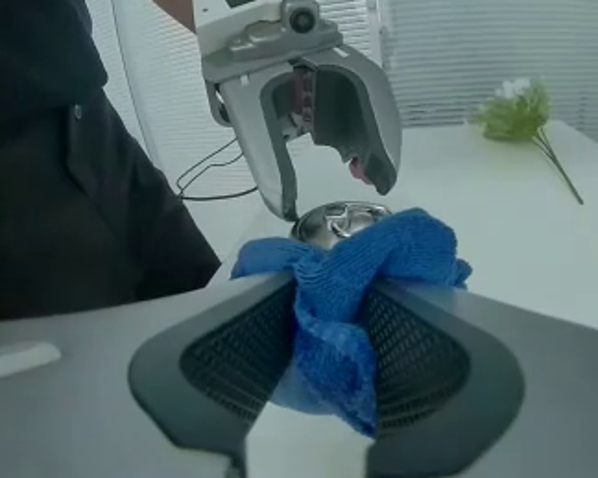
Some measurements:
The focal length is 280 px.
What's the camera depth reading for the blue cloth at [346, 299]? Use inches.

approx. 3.6 in

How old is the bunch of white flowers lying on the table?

The photo can't show how old the flowers are.

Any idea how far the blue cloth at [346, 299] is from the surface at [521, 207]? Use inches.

approx. 13.5 in

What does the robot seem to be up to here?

Apparently wiping a shiny metal object

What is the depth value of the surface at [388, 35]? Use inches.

approx. 26.2 in

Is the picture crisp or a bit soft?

A bit soft and hazy

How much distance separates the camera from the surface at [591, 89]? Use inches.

approx. 20.4 in

